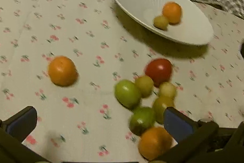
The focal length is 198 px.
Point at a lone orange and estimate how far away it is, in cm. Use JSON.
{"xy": [62, 70], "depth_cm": 22.8}
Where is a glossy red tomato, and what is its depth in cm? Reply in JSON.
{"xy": [158, 67], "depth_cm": 25.1}
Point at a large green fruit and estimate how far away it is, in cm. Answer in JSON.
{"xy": [127, 94], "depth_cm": 22.2}
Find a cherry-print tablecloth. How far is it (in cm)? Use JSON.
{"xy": [2, 42], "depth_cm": 26.3}
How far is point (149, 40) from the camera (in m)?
0.329
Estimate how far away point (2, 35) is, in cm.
27.2
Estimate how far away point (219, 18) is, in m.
0.459
